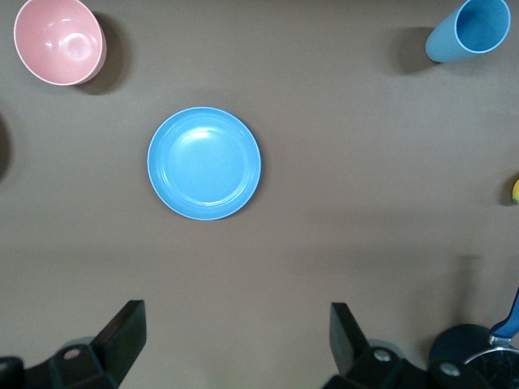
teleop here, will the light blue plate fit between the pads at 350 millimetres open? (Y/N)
Y
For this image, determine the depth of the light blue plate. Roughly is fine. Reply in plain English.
By my estimate, the light blue plate is 565 millimetres from the camera.
